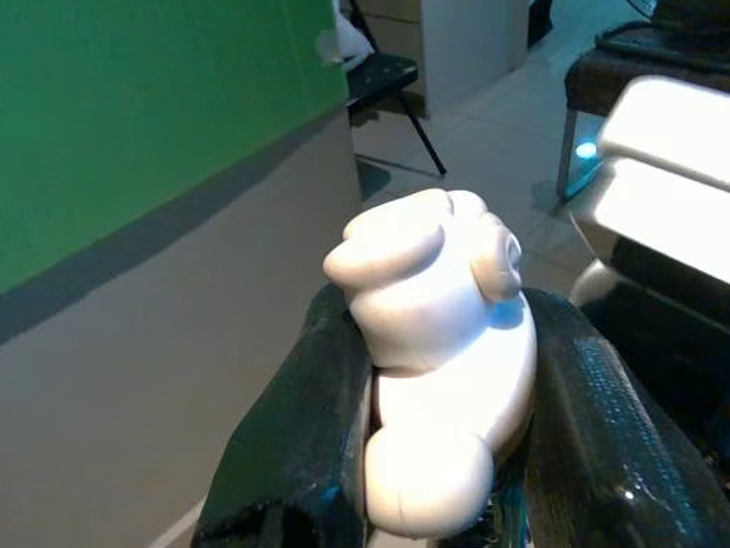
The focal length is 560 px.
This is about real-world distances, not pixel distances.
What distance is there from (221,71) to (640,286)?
1.882 feet

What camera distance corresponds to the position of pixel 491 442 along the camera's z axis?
72 millimetres

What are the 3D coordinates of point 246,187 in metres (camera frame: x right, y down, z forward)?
(-0.142, -0.104, 0.679)

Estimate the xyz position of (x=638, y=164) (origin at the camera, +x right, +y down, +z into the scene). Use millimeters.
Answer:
(48, -19, 95)

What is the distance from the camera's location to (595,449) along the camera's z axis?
60 mm

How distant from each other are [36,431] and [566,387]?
2.208ft

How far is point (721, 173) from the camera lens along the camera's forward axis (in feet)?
0.287

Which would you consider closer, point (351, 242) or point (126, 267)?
point (351, 242)

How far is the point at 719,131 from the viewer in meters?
0.089

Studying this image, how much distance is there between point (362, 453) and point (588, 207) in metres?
0.059

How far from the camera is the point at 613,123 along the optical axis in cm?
9.8

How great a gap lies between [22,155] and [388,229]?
0.497 m

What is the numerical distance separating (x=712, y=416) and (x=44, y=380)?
2.055 feet

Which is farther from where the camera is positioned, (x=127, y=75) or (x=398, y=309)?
(x=127, y=75)

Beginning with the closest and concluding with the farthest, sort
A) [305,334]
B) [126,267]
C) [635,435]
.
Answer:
[635,435]
[305,334]
[126,267]

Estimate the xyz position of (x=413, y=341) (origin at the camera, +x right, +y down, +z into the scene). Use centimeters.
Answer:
(0.6, 0.9, 7.4)

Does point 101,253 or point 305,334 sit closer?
point 305,334

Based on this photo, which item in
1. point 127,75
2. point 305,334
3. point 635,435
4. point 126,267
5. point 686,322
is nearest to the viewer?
point 635,435

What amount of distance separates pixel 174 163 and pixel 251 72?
0.464 ft

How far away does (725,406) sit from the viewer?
10.3 cm

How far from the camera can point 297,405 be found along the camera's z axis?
0.220ft

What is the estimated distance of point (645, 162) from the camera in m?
0.095

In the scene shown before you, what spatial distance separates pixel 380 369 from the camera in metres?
0.080
